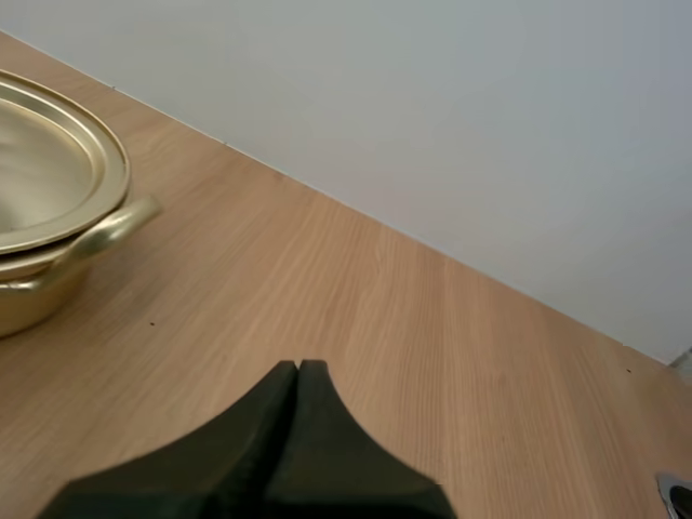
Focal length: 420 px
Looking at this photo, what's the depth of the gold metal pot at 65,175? 22.9 centimetres.
